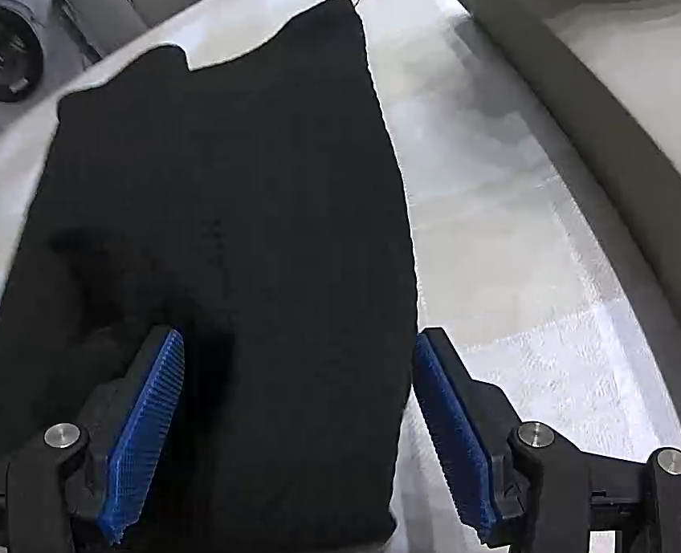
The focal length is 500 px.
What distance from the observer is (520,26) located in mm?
192

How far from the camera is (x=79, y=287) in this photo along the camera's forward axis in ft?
0.865

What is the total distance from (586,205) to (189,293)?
0.178 m

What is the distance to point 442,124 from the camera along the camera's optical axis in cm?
23.1

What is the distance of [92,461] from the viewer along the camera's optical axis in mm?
71

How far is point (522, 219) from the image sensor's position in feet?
0.603

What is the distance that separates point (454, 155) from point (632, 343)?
117 mm

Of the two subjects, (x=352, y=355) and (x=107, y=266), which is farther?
(x=107, y=266)

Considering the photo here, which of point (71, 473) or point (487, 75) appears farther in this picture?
point (487, 75)

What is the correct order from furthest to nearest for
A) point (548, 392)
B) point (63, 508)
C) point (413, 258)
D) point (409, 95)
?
point (409, 95), point (413, 258), point (548, 392), point (63, 508)

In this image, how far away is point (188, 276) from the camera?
0.231m

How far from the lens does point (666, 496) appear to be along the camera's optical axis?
0.060 m

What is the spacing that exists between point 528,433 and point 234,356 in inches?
5.55

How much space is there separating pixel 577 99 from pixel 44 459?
202 millimetres

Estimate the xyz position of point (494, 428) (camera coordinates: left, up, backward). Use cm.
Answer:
(-2.8, -2.7, -8.2)

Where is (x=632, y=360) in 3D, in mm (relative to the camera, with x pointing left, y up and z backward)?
(-96, -30, -140)

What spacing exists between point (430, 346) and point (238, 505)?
10.0cm

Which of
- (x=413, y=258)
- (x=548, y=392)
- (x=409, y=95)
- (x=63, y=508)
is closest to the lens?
(x=63, y=508)

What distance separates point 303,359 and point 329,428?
31 millimetres

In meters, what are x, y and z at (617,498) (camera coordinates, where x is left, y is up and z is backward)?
(-0.046, -0.038, -0.066)

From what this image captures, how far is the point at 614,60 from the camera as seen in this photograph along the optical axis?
0.142 meters

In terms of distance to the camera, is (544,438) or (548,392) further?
(548,392)

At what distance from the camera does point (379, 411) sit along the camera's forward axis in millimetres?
165
